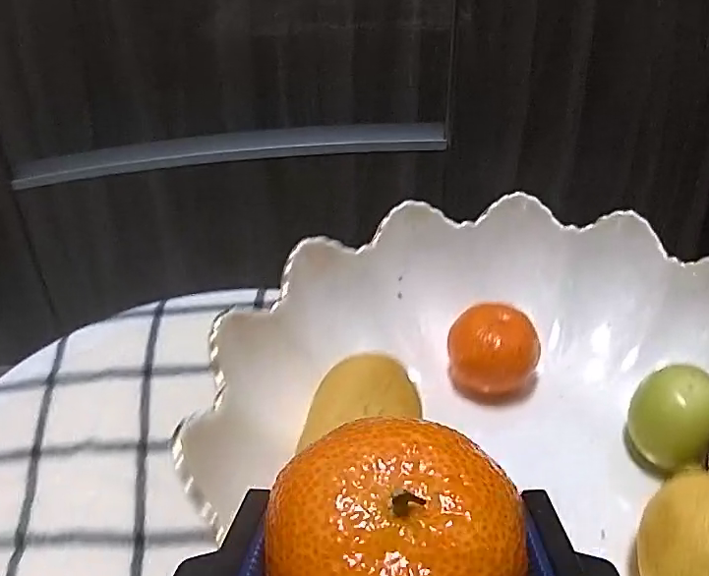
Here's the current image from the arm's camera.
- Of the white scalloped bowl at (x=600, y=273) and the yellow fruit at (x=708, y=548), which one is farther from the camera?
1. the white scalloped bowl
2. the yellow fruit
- 1.
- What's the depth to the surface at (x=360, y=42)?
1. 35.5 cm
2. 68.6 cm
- 2.
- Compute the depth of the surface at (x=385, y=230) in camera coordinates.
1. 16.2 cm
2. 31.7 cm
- 2.
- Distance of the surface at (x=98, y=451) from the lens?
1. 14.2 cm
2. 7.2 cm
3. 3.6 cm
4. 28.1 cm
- 4.
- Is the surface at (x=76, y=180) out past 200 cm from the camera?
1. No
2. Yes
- 1.
